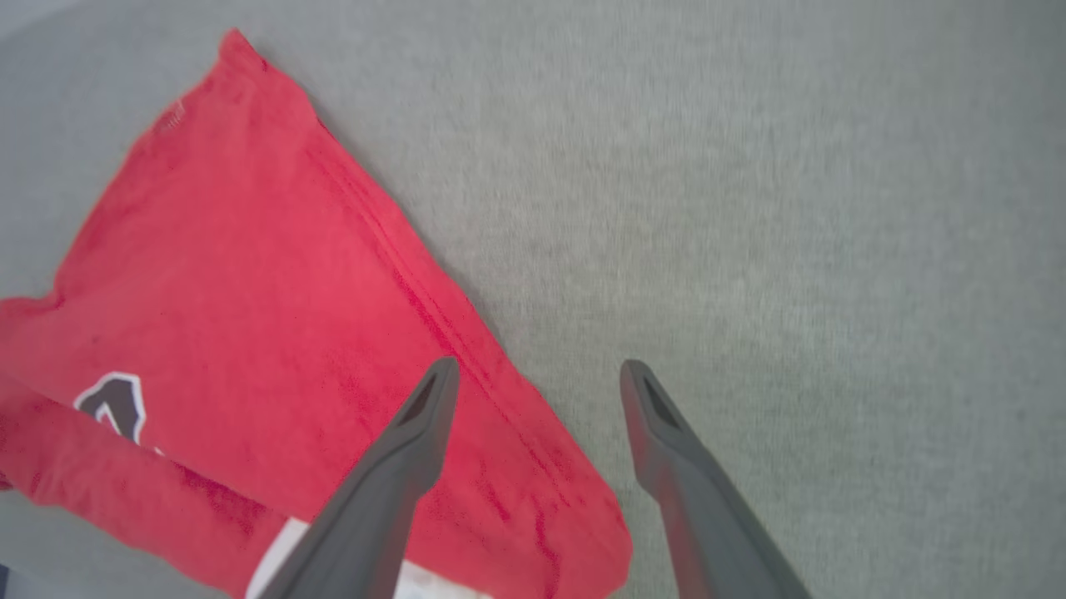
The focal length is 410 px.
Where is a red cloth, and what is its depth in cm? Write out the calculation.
Pixel: (253, 292)
Opposite edges: (135, 546), (455, 284)
Span in pixels = sqrt((455 - 135)^2 + (546 - 284)^2) = 414 px
Actual span: about 18.4 cm
Depth = focal length * actual span / span in pixels = 410 * 18.4 / 414 = 18.2 cm
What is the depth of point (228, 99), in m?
0.232
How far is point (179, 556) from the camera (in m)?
0.167
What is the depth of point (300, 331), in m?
0.185
